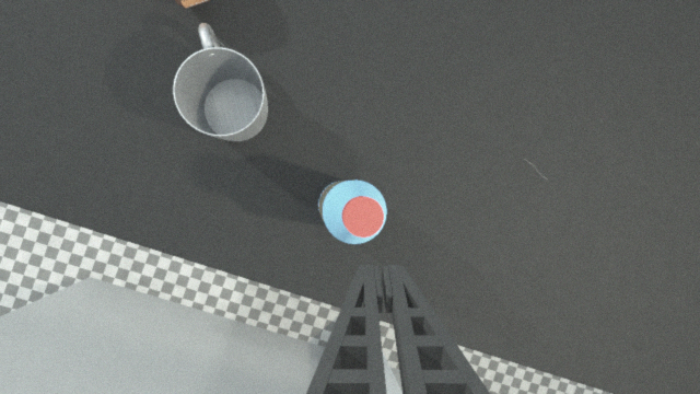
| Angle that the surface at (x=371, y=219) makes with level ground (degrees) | 0 |
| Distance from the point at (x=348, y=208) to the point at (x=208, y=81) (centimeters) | 22 |
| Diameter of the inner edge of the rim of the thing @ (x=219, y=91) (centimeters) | 7 |
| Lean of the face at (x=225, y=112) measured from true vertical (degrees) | 90 |
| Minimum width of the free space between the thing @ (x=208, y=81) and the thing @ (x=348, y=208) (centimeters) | 9 |
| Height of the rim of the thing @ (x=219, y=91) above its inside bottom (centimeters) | 8 |
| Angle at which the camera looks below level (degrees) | 83 |
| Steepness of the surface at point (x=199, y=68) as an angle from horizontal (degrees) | 88 |
